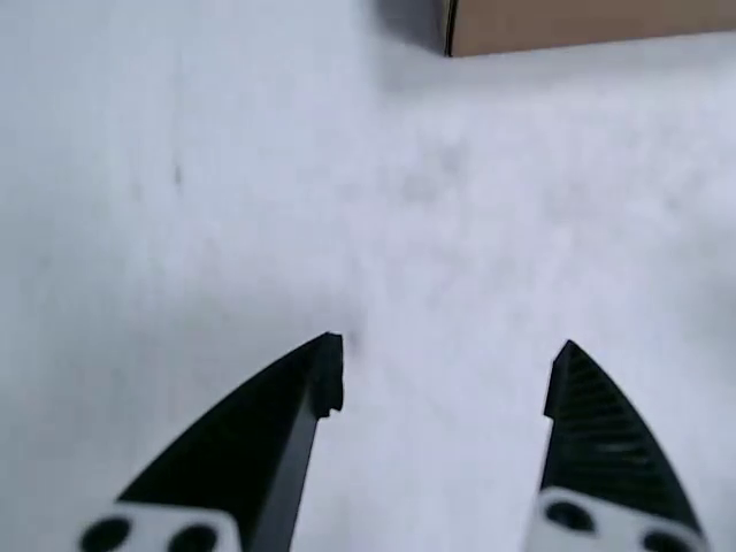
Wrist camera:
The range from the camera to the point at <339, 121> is 23.2 centimeters.
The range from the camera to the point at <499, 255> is 21.0 centimeters.
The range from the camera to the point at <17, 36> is 25.8 centimeters.
